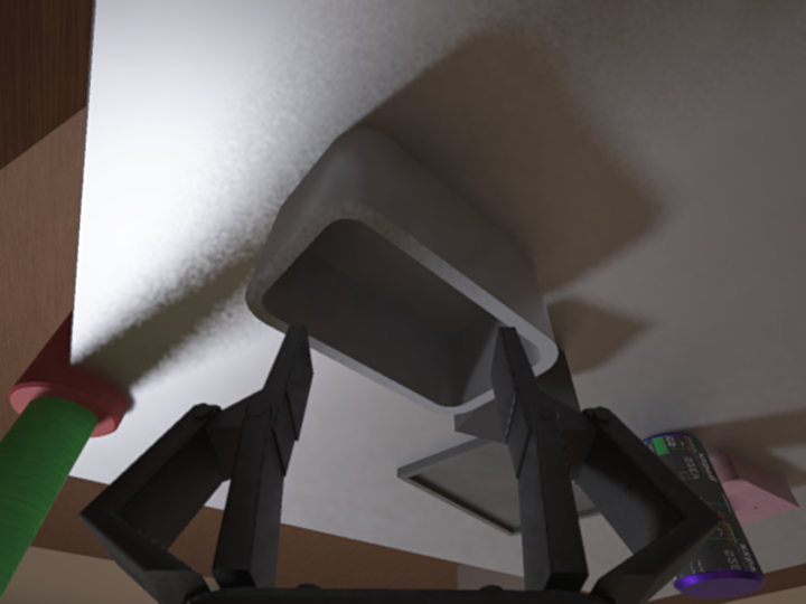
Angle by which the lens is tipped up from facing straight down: 45°
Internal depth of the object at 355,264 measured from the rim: 0.062 m
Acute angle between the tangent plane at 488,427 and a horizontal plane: 0°
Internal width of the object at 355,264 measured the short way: 0.078 m
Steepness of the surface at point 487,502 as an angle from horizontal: 0°
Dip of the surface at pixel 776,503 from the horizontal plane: 1°
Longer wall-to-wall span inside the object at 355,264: 0.141 m
